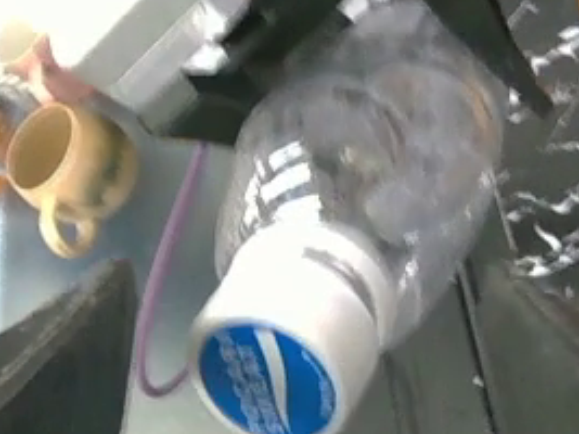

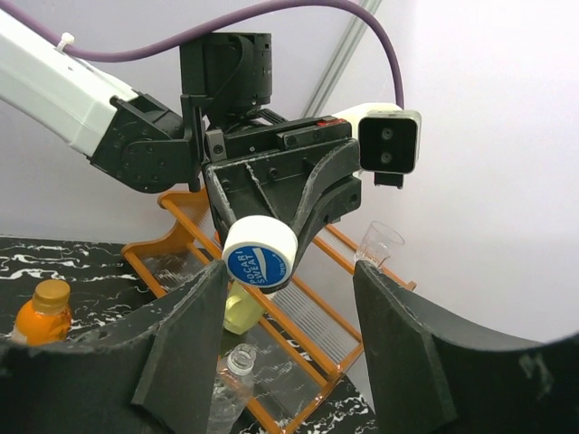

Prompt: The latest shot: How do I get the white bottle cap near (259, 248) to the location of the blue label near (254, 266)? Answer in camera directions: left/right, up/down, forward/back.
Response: 0.3 cm left, 0.8 cm down, 0.5 cm forward

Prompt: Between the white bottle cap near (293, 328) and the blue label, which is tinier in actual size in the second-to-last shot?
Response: the blue label

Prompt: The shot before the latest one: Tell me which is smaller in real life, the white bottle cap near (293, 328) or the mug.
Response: the white bottle cap

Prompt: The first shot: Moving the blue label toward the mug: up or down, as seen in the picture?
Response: up

